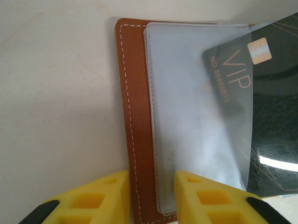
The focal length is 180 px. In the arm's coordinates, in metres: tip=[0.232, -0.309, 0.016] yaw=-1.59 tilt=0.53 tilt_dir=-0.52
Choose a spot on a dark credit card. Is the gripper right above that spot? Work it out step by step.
Dark credit card: pixel (273, 122)
Going straight down, the gripper lands at: (152, 179)
Offset right in the picture ≈ 0.064 m
Offset up in the picture ≈ 0.028 m
Picture right, in the arm's axes = (cos(yaw), sin(yaw)) = (cos(-1.59), sin(-1.59)) = (-0.019, -1.000)
Picture up, in the arm's axes = (-sin(yaw), cos(yaw)) = (1.000, -0.019)
Move = offset right × picture right + offset up × picture up = 0.064 × (-0.019, -1.000) + 0.028 × (1.000, -0.019) = (0.027, -0.065) m
Goal = tip + move = (0.232, -0.309) + (0.027, -0.065) = (0.259, -0.374) m
Distance to move = √(0.027² + (-0.065)²) = 0.070 m
Lined up (within 0.02 m)? 0.070 ≥ 0.02, so no
